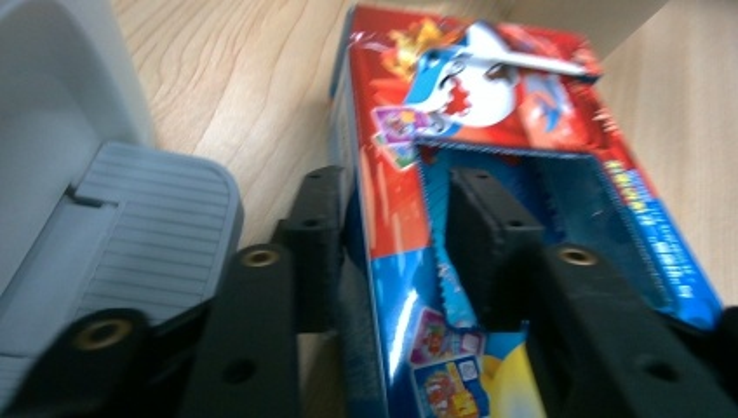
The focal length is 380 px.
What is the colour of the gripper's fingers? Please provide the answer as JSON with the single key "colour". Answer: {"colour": "black"}
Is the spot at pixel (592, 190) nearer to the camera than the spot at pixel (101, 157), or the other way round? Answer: the spot at pixel (101, 157)
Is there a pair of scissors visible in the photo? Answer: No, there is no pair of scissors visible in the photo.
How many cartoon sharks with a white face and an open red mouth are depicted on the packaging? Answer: One cartoon shark.
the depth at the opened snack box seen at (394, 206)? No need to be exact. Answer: 9 cm
